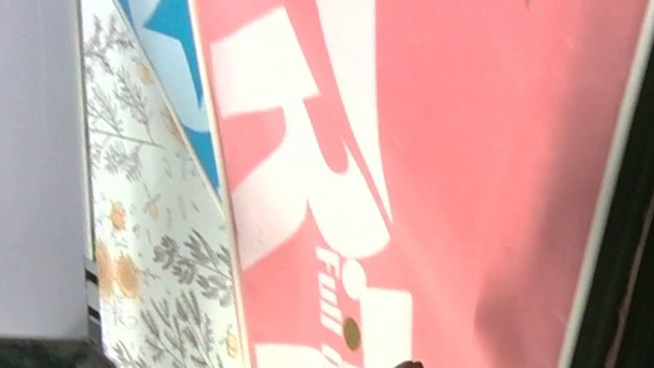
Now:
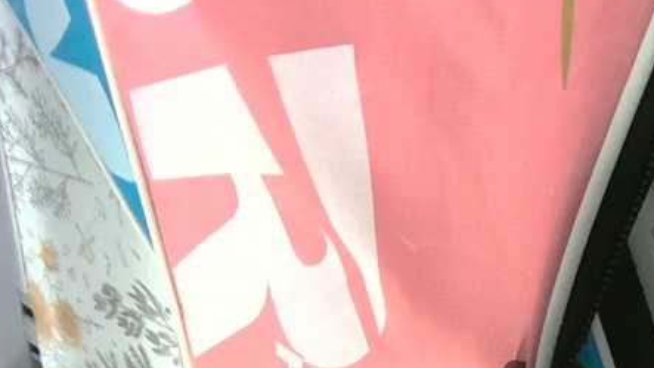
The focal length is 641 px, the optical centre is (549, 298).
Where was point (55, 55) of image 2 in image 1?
[147, 27]
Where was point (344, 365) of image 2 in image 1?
[374, 252]
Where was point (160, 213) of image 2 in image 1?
[226, 146]
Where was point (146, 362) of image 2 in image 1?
[195, 306]
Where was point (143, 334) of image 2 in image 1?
[195, 280]
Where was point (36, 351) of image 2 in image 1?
[94, 313]
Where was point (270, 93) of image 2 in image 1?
[322, 30]
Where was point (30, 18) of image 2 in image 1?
out of view
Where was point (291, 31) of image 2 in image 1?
out of view
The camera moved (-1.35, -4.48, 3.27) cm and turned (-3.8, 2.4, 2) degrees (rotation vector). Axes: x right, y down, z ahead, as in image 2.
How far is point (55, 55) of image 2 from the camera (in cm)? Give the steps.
Match in image 1: (147, 27)
Lens distortion: too large to triangulate
Depth by eye ≈ 24.6 cm
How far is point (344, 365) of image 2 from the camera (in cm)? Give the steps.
Match in image 1: (374, 252)
Lens distortion: small
Corrected for the turn = (374, 252) rotated by (3.8, -2.4, -2) degrees = (341, 215)
Disparity in y = 215 − 365 = -150 px
Pixels from centre = 215 − 298 = -83 px
Depth = (focal length × move down − pixels from centre × move ahead) ÷ disparity = (641 × (-4.48) − (-83) × 3.27) ÷ (-150) = (-2871.68 − (-271.41)) ÷ (-150) = -2600.27 ÷ (-150) = 17.3 cm
